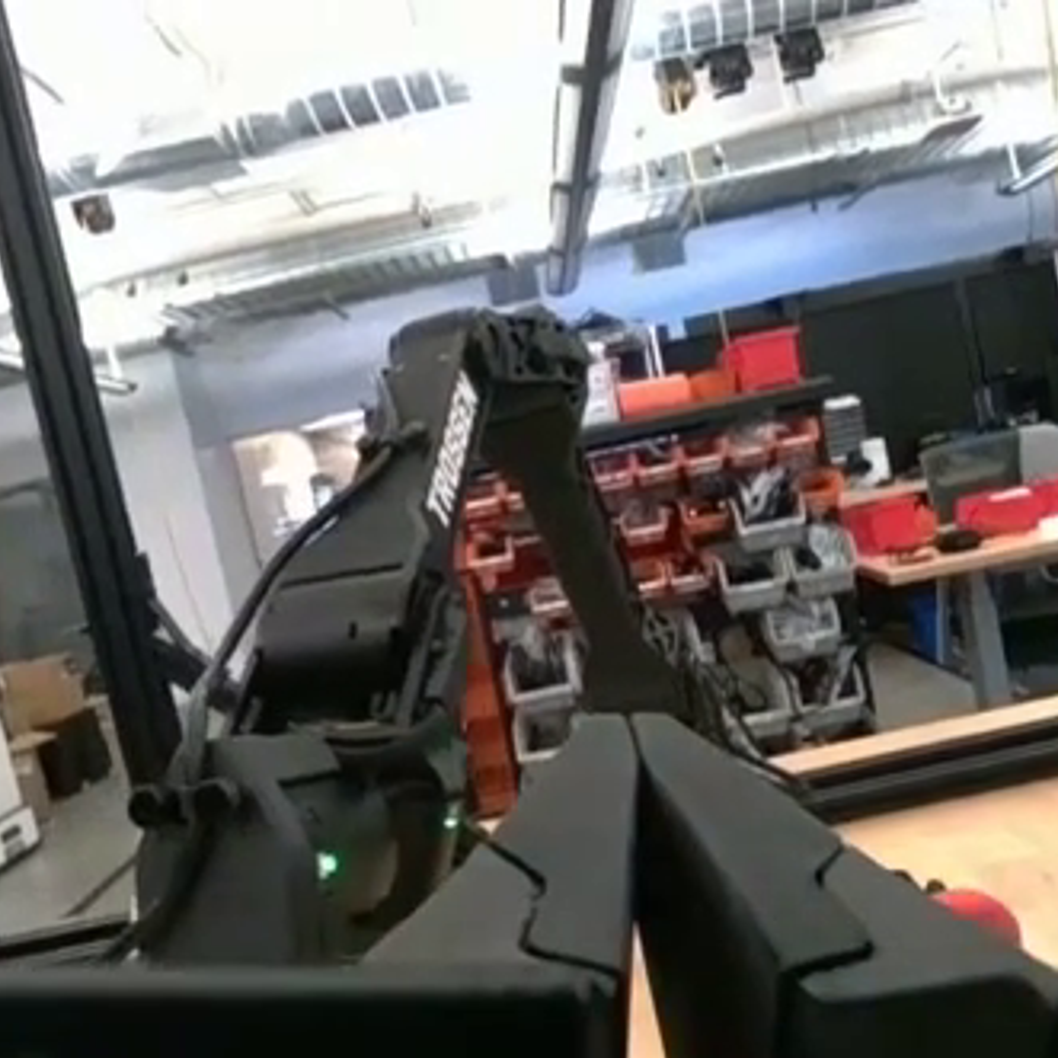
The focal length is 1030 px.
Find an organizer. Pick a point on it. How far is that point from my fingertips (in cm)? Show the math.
Where the fingertips would meet: at (623, 758), depth: about 10.9 cm
Organizer: at (807, 628), depth: about 230.8 cm
Ahead = object depth - fingertip depth = 230.8 - 10.9 = 219.9 cm
Right of the fingertips: about 62.5 cm
Down from the fingertips: about 8.3 cm
Straight-line distance = sqrt(ahead^2 + right^2 + down^2) = sqrt(219.9^2 + 62.5^2 + 8.3^2) = 228.8 cm
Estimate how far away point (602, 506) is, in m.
0.639
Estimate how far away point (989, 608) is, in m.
2.543
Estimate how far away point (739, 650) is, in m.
2.375
